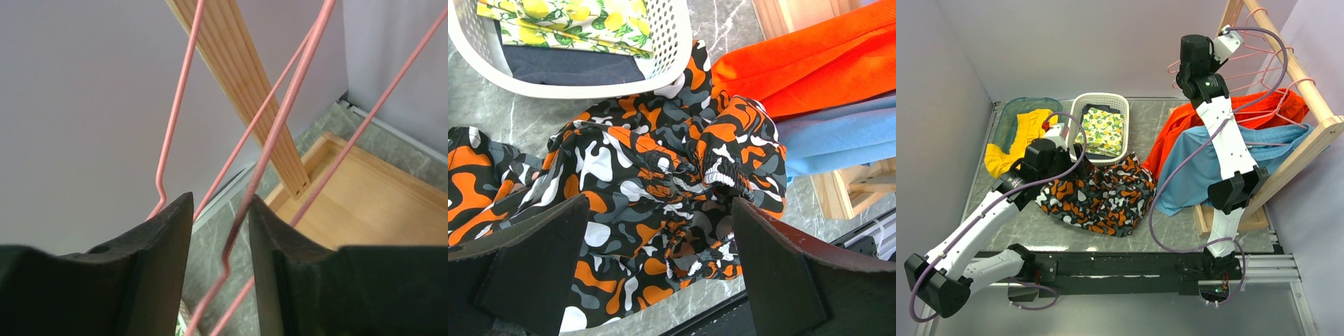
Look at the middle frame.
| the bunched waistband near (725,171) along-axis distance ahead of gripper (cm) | 5.9 |
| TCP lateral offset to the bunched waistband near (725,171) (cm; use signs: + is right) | 4.9 |
